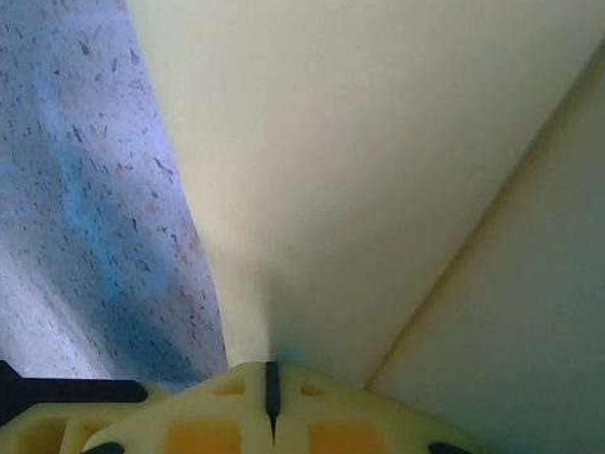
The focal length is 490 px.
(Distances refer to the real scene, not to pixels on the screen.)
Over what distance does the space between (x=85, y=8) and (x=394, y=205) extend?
0.079 m

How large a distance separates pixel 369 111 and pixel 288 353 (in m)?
0.050

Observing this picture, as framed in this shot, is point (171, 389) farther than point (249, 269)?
Yes

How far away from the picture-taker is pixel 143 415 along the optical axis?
0.226 ft

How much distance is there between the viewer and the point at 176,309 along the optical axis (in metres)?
0.120

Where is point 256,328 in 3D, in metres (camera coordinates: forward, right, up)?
(0.095, -0.009, -0.020)

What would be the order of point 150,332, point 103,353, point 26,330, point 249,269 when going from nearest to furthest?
point 249,269
point 150,332
point 103,353
point 26,330

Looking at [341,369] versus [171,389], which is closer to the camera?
[341,369]

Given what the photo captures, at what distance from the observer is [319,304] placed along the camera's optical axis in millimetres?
80

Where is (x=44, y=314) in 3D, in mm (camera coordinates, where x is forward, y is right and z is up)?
(226, -123, -42)

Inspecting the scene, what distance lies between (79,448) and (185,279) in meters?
0.043

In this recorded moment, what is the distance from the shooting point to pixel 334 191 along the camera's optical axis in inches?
2.73

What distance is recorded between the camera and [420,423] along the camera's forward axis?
0.069 m

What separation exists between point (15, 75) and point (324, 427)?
135mm

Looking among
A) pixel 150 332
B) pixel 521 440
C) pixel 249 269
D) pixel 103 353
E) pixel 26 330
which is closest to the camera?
pixel 521 440

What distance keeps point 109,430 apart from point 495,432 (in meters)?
0.051

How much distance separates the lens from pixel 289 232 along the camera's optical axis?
0.079 m

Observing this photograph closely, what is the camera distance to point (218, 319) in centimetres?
10.7

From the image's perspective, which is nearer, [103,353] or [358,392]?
[358,392]

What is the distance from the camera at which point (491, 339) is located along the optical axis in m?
0.061

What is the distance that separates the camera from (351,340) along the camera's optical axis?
0.079 m

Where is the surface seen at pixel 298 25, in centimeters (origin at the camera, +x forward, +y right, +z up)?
(6.2, -0.1, 2.6)
